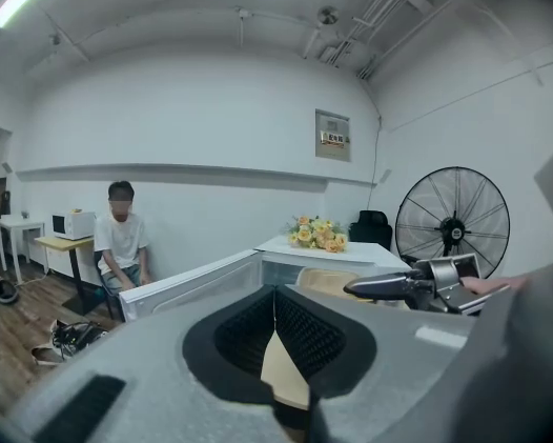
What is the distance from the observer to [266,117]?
1.352 m

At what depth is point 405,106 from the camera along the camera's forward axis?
4.000ft

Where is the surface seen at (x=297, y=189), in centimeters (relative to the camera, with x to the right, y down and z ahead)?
(21.3, -32.6, 161.2)

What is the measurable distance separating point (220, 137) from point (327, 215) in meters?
1.322

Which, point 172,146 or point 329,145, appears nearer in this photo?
point 172,146

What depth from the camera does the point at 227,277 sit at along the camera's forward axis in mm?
350

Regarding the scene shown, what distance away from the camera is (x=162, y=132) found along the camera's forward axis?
1.153m

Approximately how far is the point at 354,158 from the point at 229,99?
57.79 inches

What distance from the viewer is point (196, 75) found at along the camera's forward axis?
3.708ft

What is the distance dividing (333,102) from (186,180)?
1816 mm

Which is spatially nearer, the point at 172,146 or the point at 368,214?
the point at 172,146

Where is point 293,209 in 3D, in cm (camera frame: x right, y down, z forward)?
(18.0, -11.9, 162.7)

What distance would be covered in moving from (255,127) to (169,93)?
38.56 inches

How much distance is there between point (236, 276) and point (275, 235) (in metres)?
1.235

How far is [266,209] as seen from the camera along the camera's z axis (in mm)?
1566

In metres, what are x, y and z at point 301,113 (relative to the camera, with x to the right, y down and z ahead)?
(0.261, -1.117, 1.420)

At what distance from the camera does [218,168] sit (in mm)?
1392

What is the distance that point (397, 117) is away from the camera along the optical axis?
1.349 m

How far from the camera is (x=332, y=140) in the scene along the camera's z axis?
5.038 ft

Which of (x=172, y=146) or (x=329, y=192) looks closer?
(x=172, y=146)

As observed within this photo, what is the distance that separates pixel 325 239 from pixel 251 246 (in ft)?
3.823
